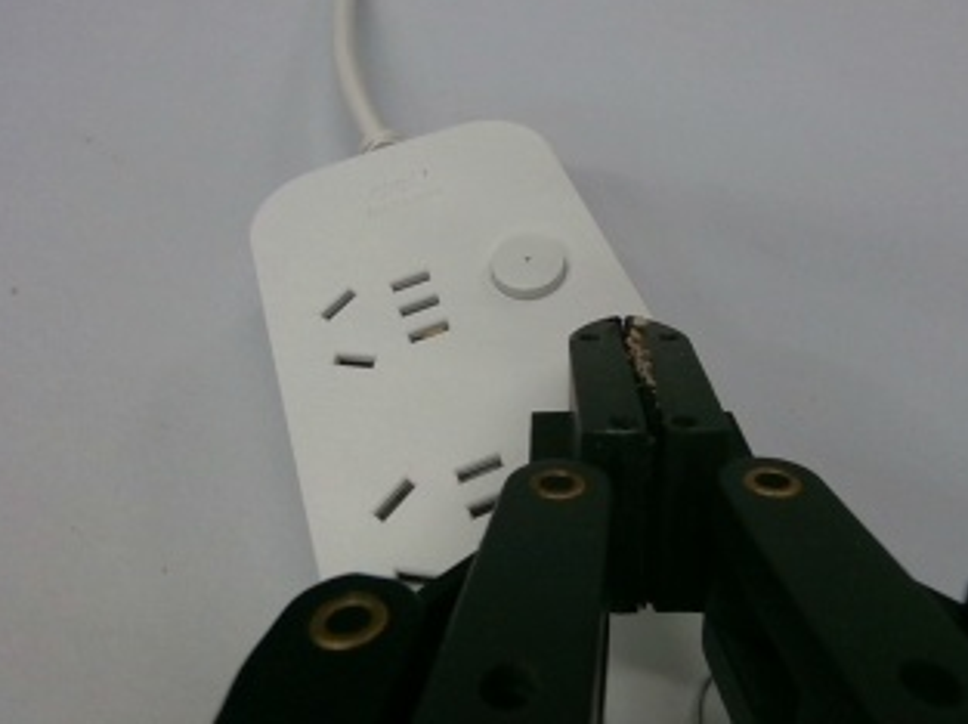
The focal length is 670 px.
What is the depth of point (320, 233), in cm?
13.9
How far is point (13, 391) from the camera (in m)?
0.16
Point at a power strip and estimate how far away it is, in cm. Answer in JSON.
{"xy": [440, 267], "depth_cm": 13.3}
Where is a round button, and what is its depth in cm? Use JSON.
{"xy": [530, 261], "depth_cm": 13.1}
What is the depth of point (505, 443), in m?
0.11
